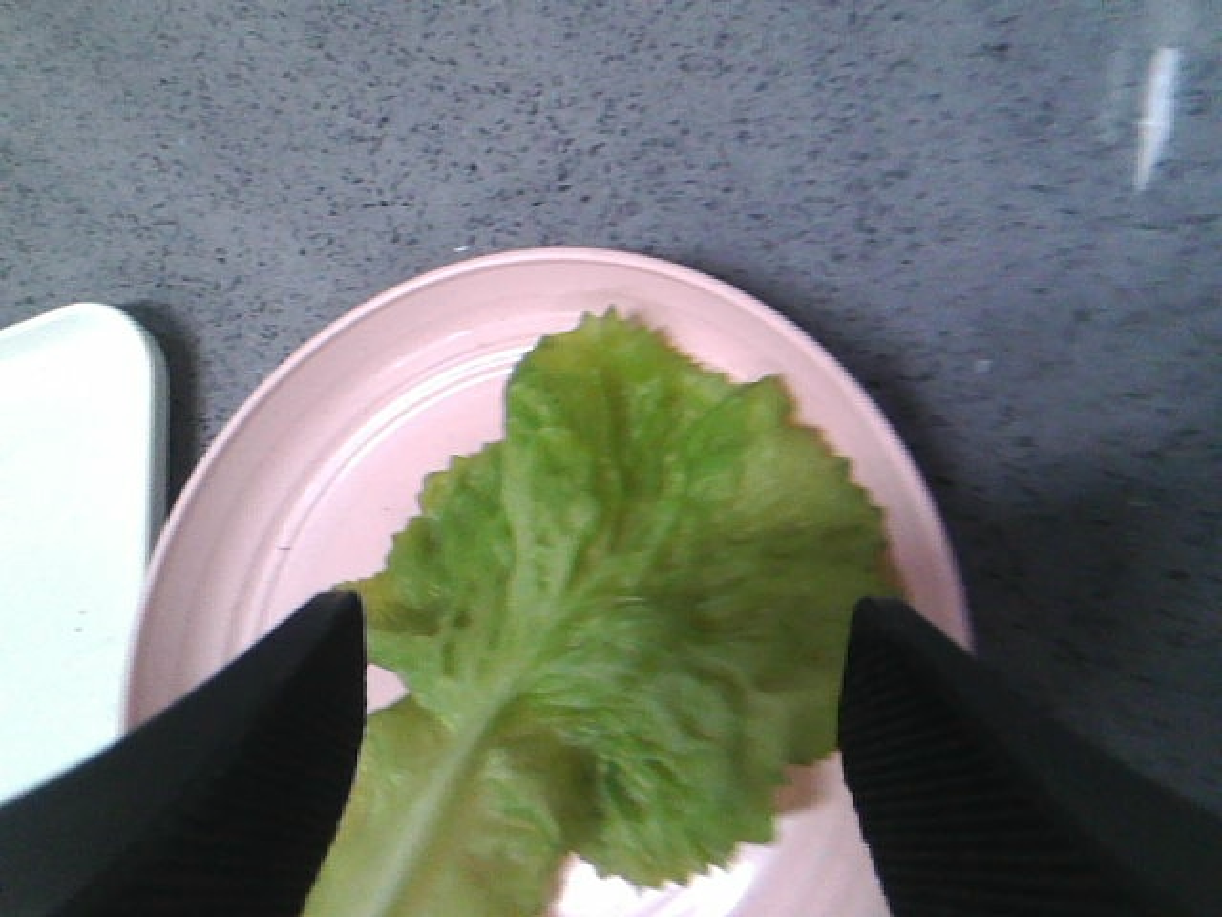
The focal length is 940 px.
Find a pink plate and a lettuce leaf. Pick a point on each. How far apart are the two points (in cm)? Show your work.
Pink plate: at (251, 518), depth: about 24.7 cm
Lettuce leaf: at (631, 575), depth: about 20.9 cm
Offset in the image plane: about 9.9 cm
Depth offset = 24.7 - 20.9 = 3.8 cm
Total distance = sqrt(offset in the image plane^2 + depth offset^2) = sqrt(9.9^2 + 3.8^2) = 10.6 cm
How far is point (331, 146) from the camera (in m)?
0.301
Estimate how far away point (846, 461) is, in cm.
19.7
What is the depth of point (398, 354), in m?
0.245
